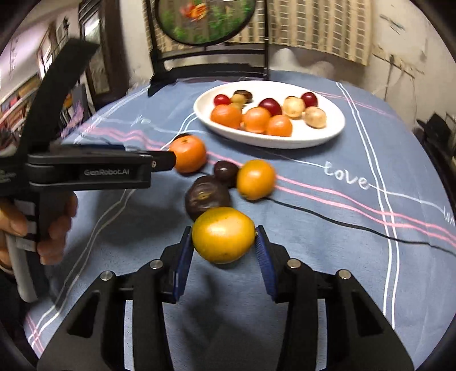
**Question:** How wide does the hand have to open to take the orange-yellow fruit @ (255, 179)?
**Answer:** The orange-yellow fruit @ (255, 179): about 38 millimeters.

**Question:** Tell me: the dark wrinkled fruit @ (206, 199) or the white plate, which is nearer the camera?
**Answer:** I'd say the dark wrinkled fruit.

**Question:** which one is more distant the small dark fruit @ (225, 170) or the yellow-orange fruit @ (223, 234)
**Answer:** My answer is the small dark fruit.

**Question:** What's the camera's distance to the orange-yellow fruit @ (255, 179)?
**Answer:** The depth is 156 millimeters.

